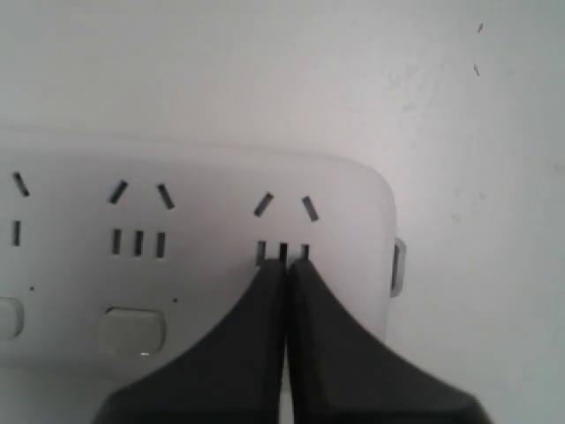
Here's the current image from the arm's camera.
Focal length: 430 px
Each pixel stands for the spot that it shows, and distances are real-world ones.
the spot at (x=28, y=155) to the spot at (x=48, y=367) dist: 59 millimetres
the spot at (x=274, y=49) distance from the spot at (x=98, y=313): 93 millimetres
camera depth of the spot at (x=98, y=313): 120 millimetres
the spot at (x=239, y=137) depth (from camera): 139 millimetres
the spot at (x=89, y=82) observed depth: 137 millimetres
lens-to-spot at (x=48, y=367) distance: 123 millimetres
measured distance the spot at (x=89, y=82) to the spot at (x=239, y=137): 50 millimetres
